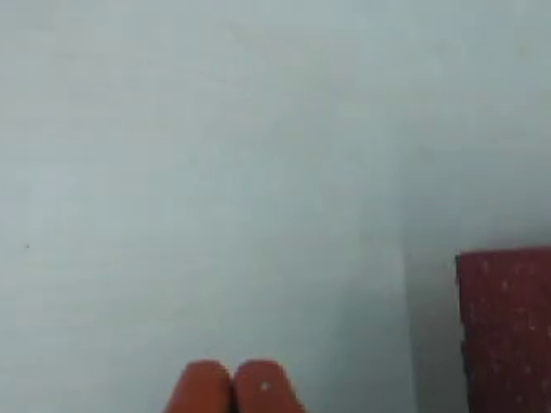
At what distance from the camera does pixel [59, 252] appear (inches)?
7.6 in

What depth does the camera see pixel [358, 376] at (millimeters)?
225 mm

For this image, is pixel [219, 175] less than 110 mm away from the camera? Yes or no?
no

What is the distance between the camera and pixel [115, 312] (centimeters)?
19.7 cm

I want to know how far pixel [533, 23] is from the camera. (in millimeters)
261 mm

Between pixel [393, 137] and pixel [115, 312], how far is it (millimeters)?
95 mm

